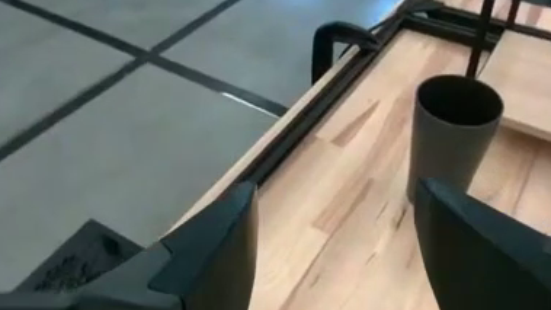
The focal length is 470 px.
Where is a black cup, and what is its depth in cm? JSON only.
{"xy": [458, 105], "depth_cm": 46.5}
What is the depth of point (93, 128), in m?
1.895
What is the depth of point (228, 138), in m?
1.829
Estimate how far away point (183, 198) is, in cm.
160.5
